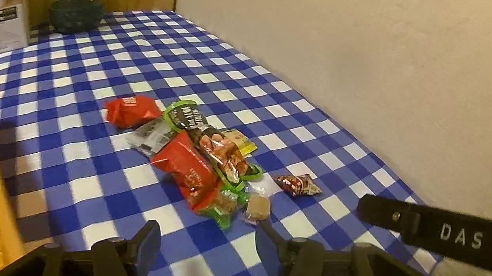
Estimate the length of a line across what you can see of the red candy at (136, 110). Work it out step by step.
Actual size ≈ 6.0 cm
Endpoints: (106, 115), (158, 108)
Size in pixels = sqrt((158 - 106)^2 + (115 - 108)^2) = 52 px
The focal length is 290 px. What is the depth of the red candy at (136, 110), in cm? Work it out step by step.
Distance = focal length * actual size / size in pixels = 290 * 6.0 / 52 = 33.5 cm
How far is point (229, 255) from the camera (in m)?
0.227
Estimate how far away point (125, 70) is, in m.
0.439
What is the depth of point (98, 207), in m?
0.241
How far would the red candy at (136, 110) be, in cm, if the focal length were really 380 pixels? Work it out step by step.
Distance = focal length * actual size / size in pixels = 380 * 6.0 / 52 = 43.8 cm
